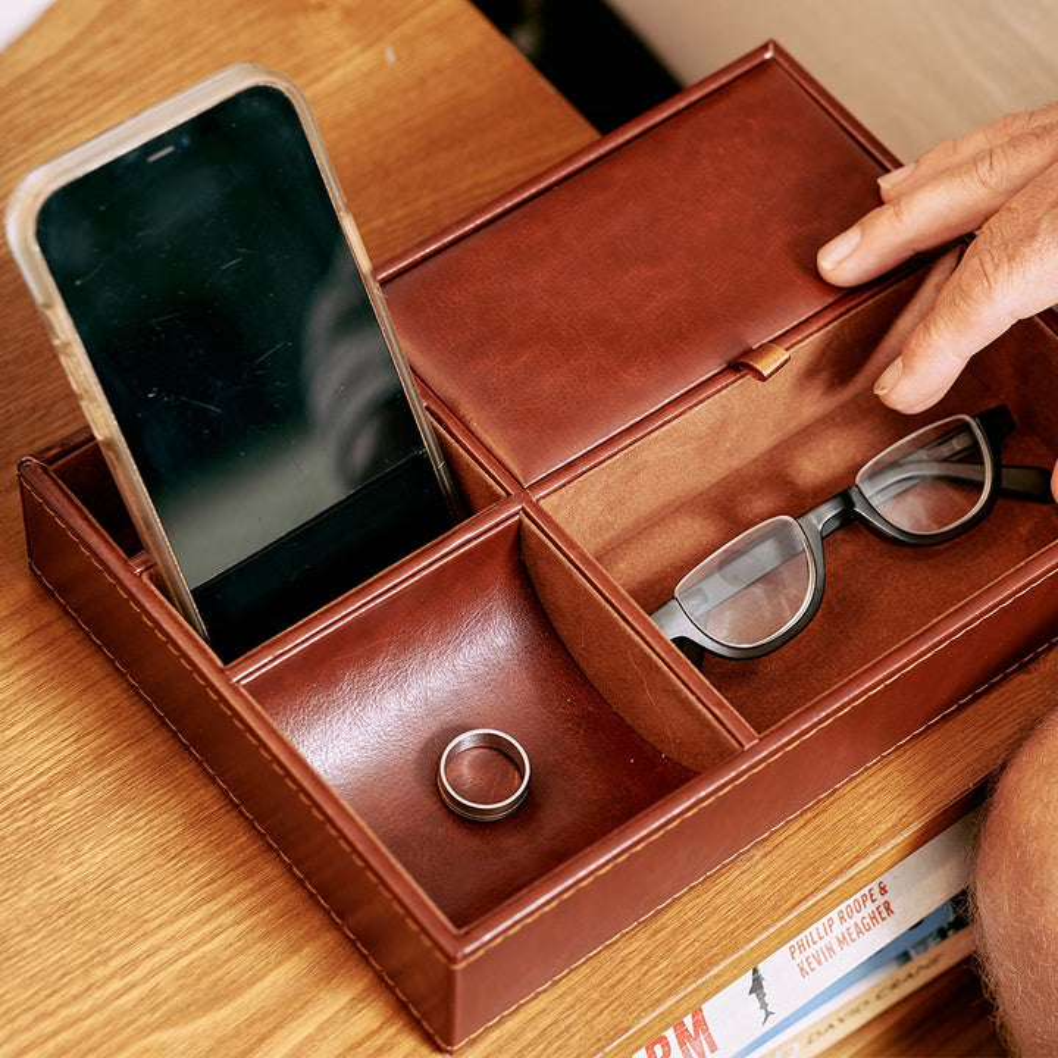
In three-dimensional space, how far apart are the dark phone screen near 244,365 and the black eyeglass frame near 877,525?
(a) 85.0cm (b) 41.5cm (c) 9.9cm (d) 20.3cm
(d)

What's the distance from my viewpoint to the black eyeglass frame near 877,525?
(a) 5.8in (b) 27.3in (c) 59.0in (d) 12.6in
(b)

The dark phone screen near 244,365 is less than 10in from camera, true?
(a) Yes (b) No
(b)

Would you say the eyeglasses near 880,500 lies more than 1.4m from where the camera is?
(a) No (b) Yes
(a)

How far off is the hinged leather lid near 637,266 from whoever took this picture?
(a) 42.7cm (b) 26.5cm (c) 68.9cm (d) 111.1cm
(c)

